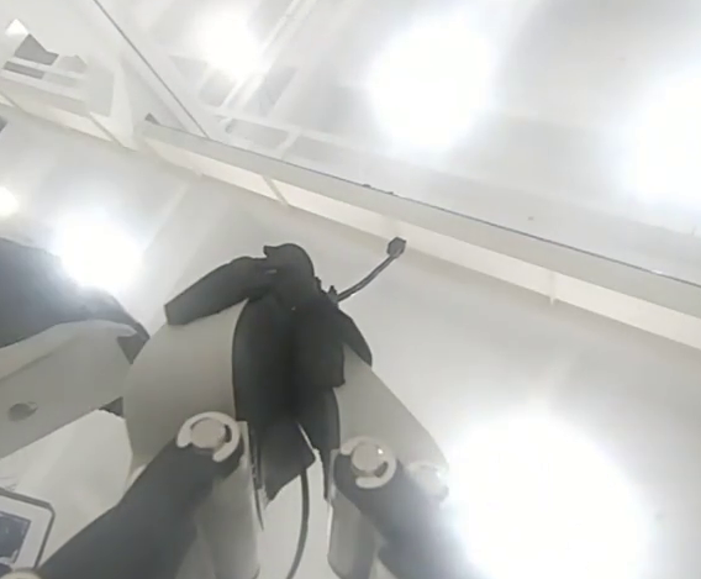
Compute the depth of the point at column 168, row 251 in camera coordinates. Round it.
15 feet
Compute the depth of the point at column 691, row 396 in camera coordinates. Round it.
9 feet
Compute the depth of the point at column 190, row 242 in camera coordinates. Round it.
15 feet
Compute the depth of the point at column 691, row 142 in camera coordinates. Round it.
9 feet
